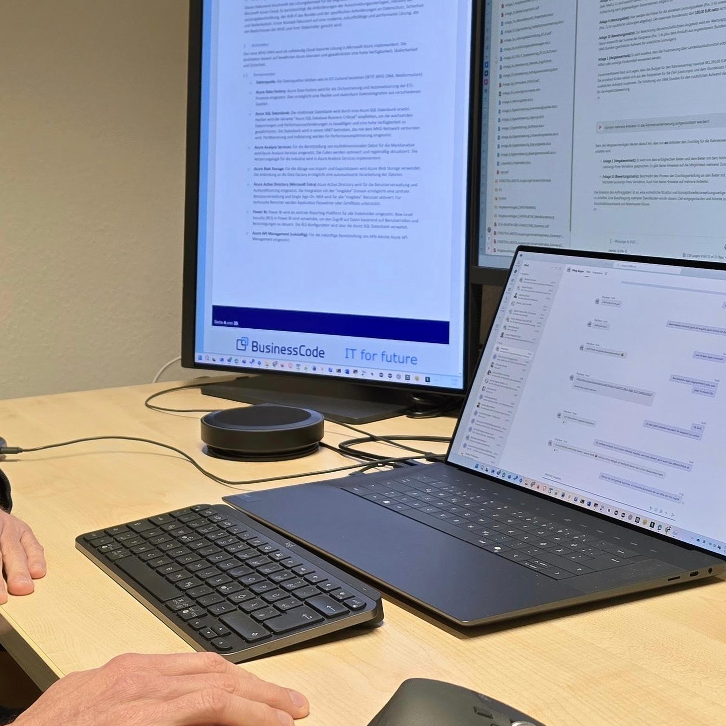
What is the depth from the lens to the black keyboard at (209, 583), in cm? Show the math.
Edges: (77, 537), (380, 618)
True size across the view ≈ 22.0 cm
Size in the image = sqrt((380 - 77)^2 + (618 - 537)^2) = 314 px
Focal length ≈ 1120 px
Distance from the camera = focal length * true size / size in the image = 1120 * 22.0 / 314 = 78.5 cm
